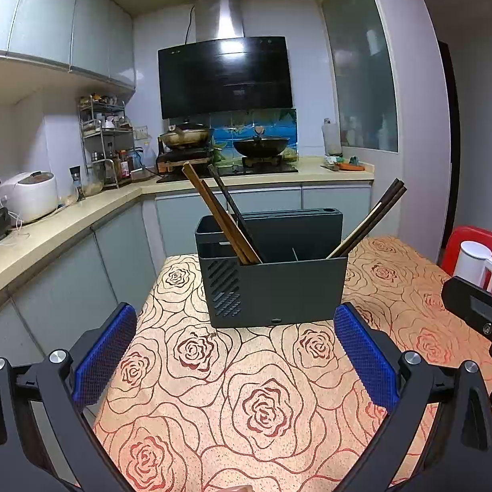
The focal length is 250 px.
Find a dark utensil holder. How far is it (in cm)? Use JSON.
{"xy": [297, 287], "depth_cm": 33.9}
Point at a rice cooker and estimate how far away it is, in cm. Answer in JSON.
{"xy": [30, 195], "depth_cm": 74.6}
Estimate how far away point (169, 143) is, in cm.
130.1
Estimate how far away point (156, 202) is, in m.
1.21
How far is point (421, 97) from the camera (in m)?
0.68
